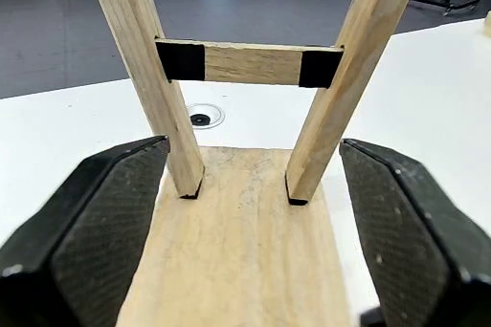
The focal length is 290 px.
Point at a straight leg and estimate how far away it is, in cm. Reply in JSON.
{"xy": [128, 12], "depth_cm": 13.9}
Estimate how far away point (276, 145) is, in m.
0.330
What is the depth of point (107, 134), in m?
0.322
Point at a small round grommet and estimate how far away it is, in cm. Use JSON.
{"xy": [201, 119], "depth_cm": 35.8}
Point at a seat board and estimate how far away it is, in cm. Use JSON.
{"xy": [234, 203], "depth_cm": 22.0}
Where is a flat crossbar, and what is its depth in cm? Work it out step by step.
Location: (251, 64)
Edge pixels: (161, 59), (336, 68)
Size in the image = √((336 − 161)² + (68 − 59)²) = 175 px
Physical size ≈ 9.6 cm
Depth = focal length × physical size ÷ size in the image = 290 × 9.6 ÷ 175 = 15.9 cm
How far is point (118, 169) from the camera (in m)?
0.070
